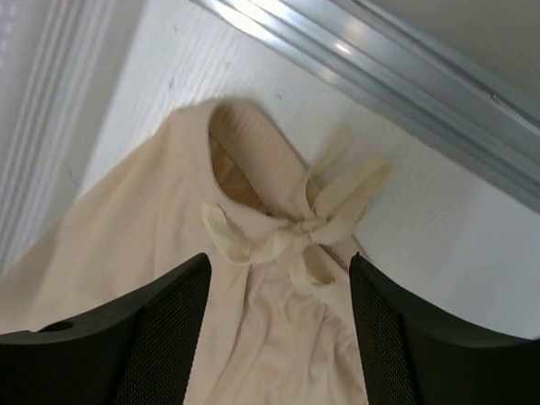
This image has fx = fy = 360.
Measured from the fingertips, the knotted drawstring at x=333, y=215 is 87 millimetres away.
